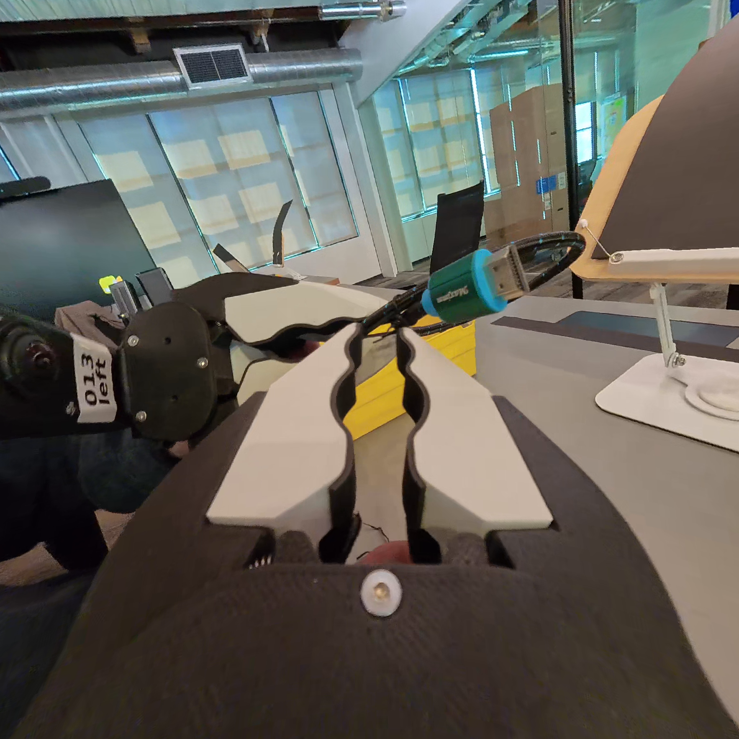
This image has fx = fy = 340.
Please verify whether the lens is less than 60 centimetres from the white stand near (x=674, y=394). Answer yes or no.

Yes.

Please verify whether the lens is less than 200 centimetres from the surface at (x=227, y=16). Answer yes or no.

No.

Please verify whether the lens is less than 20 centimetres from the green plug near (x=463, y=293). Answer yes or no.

Yes.

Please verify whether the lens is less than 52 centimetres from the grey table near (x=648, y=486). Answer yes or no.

Yes.

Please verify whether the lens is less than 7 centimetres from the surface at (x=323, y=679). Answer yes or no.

Yes.

